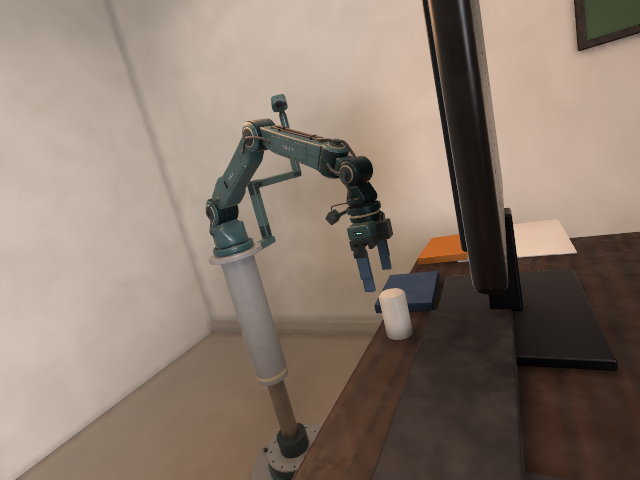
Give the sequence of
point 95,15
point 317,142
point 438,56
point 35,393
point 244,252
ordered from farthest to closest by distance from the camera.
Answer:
point 95,15, point 35,393, point 244,252, point 317,142, point 438,56

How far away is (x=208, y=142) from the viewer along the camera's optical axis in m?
2.42

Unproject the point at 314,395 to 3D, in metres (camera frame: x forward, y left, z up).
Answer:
(1.803, 0.028, -0.800)

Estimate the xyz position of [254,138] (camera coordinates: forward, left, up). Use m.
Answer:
(0.827, 0.155, 0.240)

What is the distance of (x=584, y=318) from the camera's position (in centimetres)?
62.0

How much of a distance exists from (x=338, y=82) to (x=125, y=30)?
5.455 feet

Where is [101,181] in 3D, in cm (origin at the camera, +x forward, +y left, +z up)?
(226.6, 141.3, 37.8)

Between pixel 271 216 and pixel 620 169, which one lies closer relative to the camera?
pixel 620 169

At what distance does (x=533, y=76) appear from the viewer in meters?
1.54

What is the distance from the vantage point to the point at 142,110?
2.58 meters

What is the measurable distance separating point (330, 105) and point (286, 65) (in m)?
0.35

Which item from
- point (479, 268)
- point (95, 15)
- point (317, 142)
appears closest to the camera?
point (479, 268)

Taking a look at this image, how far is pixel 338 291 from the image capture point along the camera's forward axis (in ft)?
7.62

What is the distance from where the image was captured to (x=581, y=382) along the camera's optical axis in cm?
50.9

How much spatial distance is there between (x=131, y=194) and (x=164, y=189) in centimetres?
27.7

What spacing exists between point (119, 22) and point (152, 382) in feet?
8.16

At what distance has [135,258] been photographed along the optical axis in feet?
7.91

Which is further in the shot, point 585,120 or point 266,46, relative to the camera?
point 266,46

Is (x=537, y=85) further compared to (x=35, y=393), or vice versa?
(x=35, y=393)

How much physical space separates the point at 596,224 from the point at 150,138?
281.0cm

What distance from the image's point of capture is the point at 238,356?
7.880 ft

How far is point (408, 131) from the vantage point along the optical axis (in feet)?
6.00

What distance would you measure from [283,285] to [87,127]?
5.334ft
